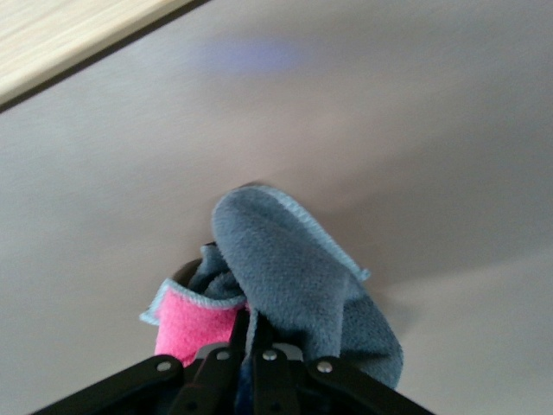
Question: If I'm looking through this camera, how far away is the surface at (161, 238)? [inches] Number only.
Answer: 6.8

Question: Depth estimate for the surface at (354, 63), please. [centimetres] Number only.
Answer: 13.7

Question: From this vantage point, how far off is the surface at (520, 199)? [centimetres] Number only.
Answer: 16.2

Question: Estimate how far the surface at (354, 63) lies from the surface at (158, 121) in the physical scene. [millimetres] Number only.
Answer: 87

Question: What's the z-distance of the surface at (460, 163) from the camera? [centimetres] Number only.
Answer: 15.5

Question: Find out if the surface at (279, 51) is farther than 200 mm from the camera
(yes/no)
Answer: No

